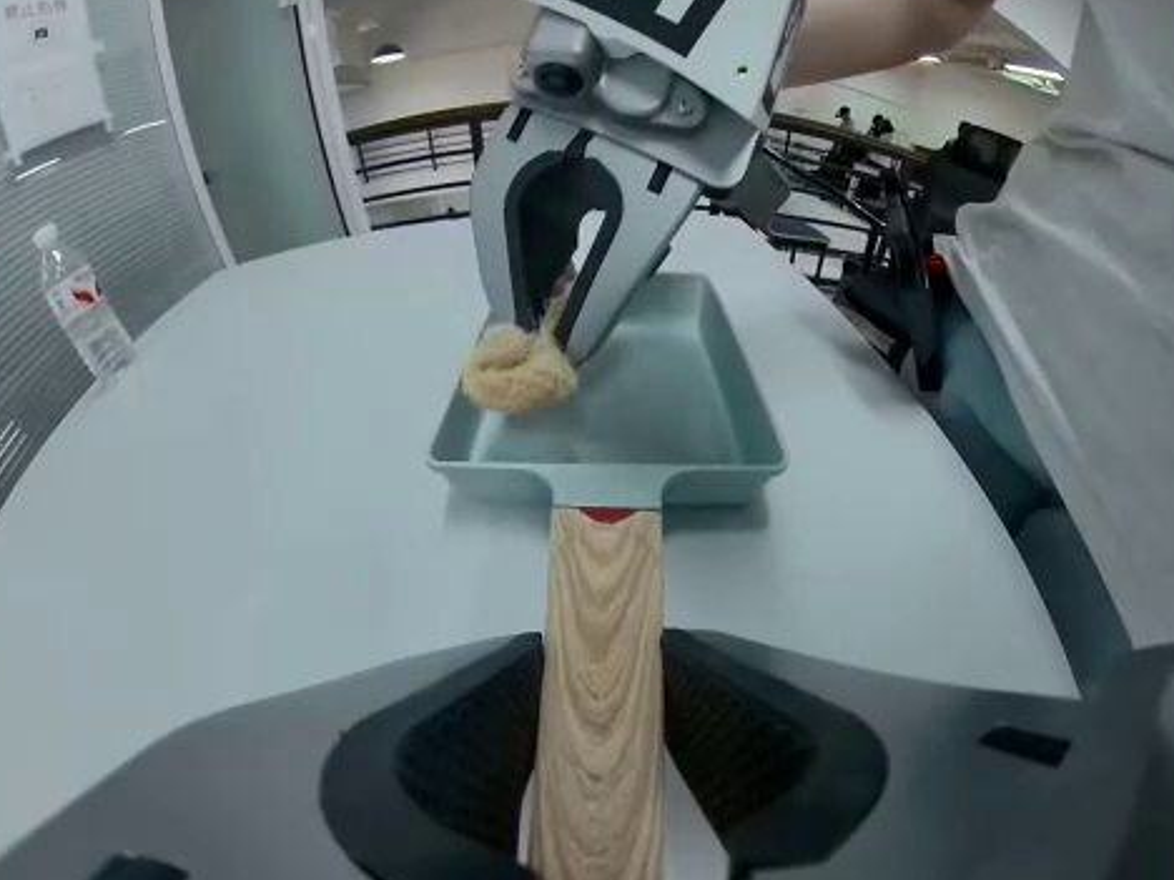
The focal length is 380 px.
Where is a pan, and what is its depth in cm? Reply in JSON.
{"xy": [686, 409], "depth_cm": 23.2}
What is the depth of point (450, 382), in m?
0.250
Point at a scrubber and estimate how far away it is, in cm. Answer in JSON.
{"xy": [518, 374], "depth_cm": 14.8}
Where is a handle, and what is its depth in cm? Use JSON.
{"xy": [600, 660], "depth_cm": 9.8}
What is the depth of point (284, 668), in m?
0.124
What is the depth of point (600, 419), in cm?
22.7
